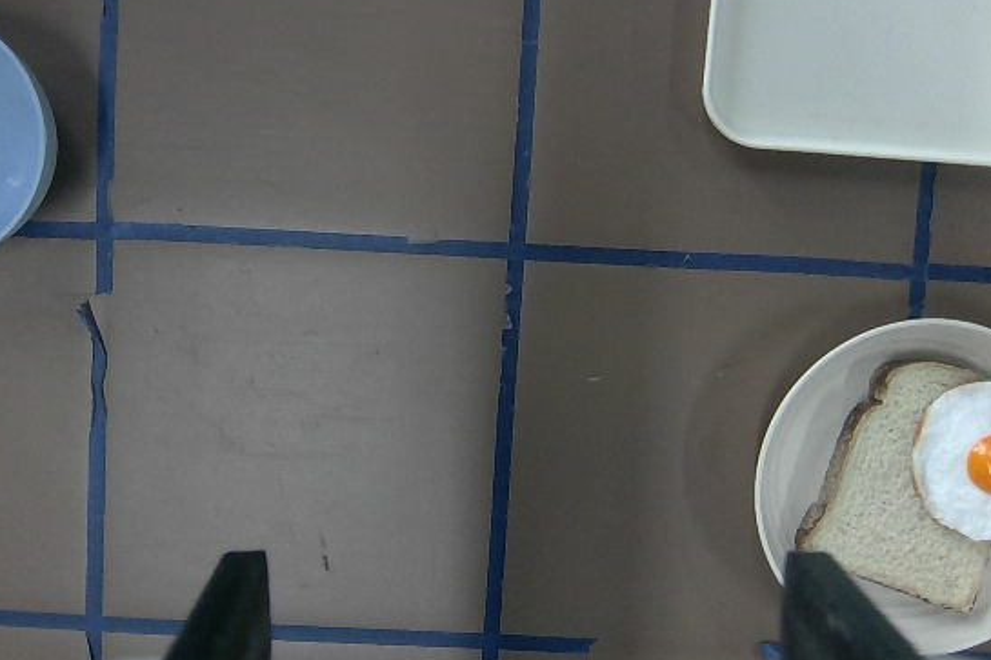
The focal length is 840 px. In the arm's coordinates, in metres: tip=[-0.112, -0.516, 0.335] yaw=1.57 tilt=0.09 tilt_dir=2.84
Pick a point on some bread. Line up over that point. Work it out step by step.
Bread: at (868, 520)
Spot straight below the gripper: (465, 351)
Gap right in the picture ≈ 0.232 m
Gap up in the picture ≈ -0.103 m
Picture right, in the arm's axes = (cos(yaw), sin(yaw)) = (cos(1.57), sin(1.57)) = (0.001, 1.000)
Picture up, in the arm's axes = (-sin(yaw), cos(yaw)) = (-1.000, 0.001)
Move = gap right * picture right + gap up * picture up = 0.232 * (0.001, 1.000) + (-0.103) * (-1.000, 0.001) = (0.103, 0.232) m
New position = tip + move = (-0.112, -0.516) + (0.103, 0.232) = (-0.009, -0.284) m
Distance to move = sqrt(0.103^2 + 0.232^2) = 0.254 m
Already lined up (within 0.02 m)? 0.254 >= 0.02, so no
